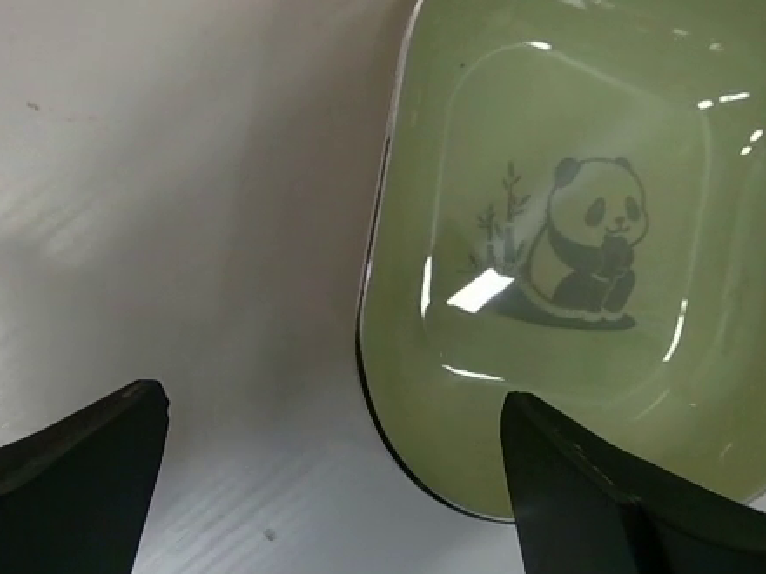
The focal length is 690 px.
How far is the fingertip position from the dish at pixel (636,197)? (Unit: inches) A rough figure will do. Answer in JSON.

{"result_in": 4}

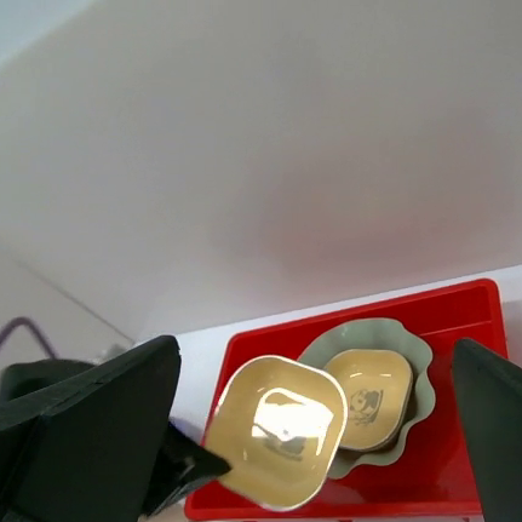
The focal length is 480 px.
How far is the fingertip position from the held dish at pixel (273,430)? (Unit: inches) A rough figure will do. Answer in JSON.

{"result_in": 16}

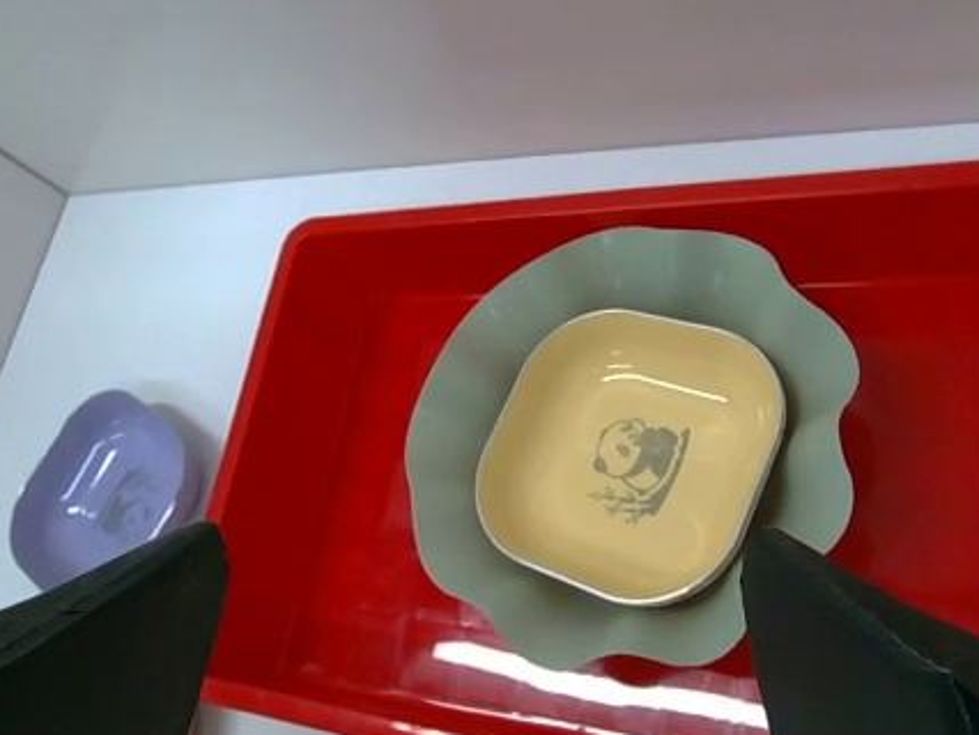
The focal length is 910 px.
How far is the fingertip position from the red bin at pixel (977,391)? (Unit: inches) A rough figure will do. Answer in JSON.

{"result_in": 14}

